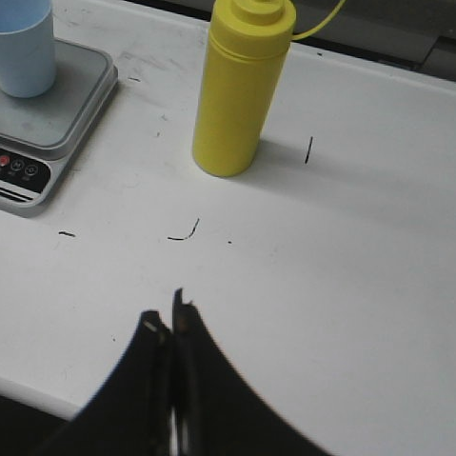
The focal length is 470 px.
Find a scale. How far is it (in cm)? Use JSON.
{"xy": [0, 150], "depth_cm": 44.3}
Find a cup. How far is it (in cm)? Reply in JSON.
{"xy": [17, 42], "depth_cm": 39.2}
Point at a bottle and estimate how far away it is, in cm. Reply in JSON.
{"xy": [250, 29], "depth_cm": 33.0}
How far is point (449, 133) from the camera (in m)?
0.51
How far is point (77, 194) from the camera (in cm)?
44.7
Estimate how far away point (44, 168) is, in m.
0.43
